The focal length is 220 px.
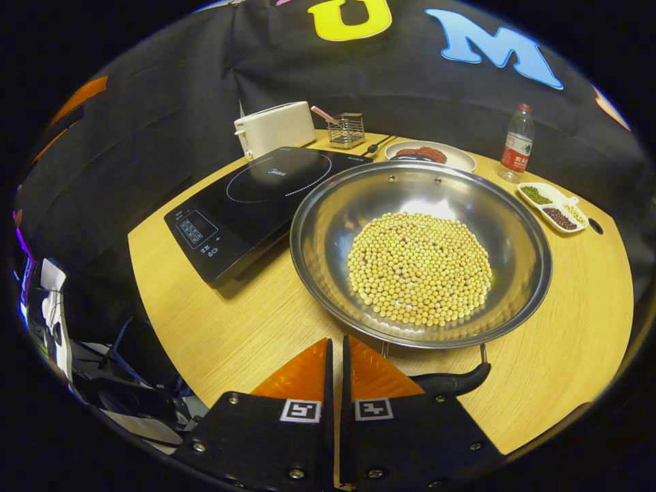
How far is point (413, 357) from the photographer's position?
0.171 metres

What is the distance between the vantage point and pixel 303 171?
1.189ft

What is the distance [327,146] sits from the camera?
1.894 ft

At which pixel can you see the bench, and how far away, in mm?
(223, 328), 219 mm

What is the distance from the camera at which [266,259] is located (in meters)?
0.288

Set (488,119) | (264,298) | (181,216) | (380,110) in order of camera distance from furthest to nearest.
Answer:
1. (380,110)
2. (488,119)
3. (181,216)
4. (264,298)

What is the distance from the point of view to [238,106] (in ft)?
2.379

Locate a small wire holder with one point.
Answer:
(346, 130)

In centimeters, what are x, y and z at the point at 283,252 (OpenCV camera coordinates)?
(-6.0, 1.0, 29.4)

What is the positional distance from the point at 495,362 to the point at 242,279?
1.044 ft

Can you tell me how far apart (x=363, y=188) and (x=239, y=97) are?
875mm

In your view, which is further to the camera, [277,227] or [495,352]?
[277,227]

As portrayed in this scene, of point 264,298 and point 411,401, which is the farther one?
point 264,298

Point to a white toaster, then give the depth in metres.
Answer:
(275,128), 0.474 metres

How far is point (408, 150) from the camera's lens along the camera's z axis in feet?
1.487

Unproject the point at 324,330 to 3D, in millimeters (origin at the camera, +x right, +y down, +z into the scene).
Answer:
(-4, 97, 208)

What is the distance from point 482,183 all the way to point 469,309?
0.613 feet

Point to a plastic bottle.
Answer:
[518, 143]

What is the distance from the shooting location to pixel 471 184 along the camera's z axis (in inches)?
9.48

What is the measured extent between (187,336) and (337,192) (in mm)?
284

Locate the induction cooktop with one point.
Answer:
(251, 205)

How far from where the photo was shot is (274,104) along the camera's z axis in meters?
0.701
